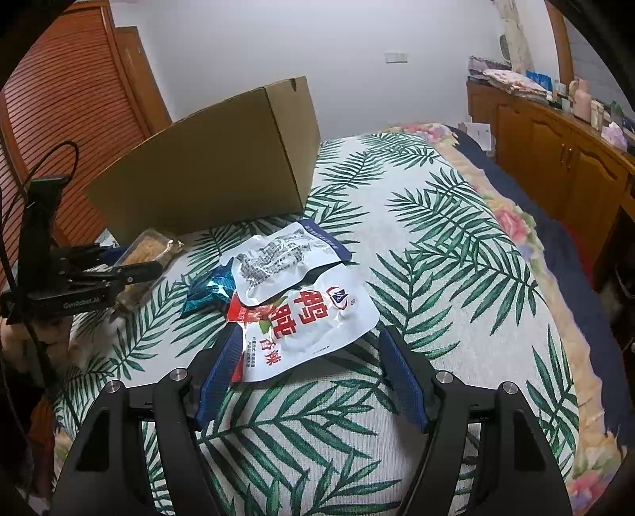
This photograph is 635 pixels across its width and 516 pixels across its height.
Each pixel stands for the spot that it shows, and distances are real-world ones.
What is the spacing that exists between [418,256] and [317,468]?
146 millimetres

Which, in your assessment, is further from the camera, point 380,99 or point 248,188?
point 380,99

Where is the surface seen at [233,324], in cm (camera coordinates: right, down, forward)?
(-3.7, 2.9, 11.1)

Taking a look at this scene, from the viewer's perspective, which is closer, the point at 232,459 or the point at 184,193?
the point at 232,459

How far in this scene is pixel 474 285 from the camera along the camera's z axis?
13.1cm

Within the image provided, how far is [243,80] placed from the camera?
1496 millimetres

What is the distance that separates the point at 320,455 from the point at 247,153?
8.58 inches

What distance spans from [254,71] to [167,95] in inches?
33.32

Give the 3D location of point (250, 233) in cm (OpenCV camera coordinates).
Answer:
(-5.8, -2.9, 23.1)

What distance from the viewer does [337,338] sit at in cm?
11.6

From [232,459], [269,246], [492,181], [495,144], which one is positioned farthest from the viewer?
[495,144]

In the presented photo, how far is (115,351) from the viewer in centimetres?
16.1

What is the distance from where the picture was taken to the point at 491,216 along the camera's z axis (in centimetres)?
16.6

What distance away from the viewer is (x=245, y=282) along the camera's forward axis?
0.162 metres

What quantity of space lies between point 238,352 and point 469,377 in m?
0.119

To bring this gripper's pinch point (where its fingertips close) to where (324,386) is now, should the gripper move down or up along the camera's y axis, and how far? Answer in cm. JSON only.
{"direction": "down", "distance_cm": 2.7}

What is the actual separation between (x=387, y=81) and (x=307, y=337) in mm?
2058

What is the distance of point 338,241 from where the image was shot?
189 millimetres

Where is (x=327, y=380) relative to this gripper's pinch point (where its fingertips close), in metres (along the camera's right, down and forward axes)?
(0.008, 0.024, -0.012)

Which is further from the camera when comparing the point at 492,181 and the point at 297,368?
the point at 492,181

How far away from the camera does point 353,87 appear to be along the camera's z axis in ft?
4.986

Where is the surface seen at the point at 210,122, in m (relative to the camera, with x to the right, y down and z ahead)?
(-0.083, -0.118, 0.166)

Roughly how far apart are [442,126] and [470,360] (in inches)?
52.02

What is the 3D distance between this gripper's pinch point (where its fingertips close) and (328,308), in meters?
0.015

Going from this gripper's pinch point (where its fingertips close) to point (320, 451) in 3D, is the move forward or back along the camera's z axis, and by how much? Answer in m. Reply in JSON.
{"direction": "back", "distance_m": 0.039}

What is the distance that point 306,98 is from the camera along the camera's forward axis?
295mm

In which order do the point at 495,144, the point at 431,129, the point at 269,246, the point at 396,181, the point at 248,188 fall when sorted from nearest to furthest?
the point at 269,246 → the point at 248,188 → the point at 396,181 → the point at 431,129 → the point at 495,144
